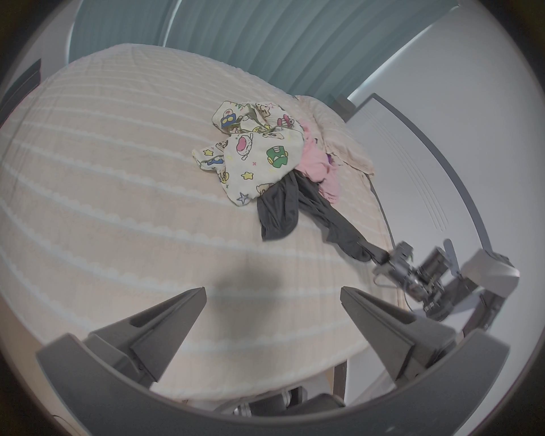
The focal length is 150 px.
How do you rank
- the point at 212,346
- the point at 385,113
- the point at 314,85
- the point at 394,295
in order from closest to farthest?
the point at 212,346 < the point at 394,295 < the point at 385,113 < the point at 314,85

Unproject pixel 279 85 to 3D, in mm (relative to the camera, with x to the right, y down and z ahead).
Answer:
(71, -1240, 1083)

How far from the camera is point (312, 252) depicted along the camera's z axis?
320 millimetres

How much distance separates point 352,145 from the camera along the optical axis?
0.69 metres

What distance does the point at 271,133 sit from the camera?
0.30 meters

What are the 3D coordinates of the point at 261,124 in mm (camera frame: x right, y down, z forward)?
(-23, -215, 306)

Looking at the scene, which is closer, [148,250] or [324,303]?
[148,250]

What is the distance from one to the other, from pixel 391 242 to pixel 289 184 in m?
0.65

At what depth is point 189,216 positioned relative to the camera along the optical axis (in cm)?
21.9

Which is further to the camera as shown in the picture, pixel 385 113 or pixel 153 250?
pixel 385 113

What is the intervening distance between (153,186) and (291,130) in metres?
0.30

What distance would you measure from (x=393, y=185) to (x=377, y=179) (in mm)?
108

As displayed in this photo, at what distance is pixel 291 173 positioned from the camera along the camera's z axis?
12.97 inches

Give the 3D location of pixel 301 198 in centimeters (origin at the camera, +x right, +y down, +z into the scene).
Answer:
(6.8, -4.5, 33.8)

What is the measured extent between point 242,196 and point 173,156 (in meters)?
0.16

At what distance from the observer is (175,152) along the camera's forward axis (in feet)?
0.81

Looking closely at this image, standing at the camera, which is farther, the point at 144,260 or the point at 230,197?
the point at 230,197

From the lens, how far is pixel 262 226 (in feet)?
0.89

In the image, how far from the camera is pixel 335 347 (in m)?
0.24

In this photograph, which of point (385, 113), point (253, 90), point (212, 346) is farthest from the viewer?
point (385, 113)

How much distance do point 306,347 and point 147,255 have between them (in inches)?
12.02

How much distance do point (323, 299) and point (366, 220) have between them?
0.45 metres

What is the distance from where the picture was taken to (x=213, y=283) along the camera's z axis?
196 mm
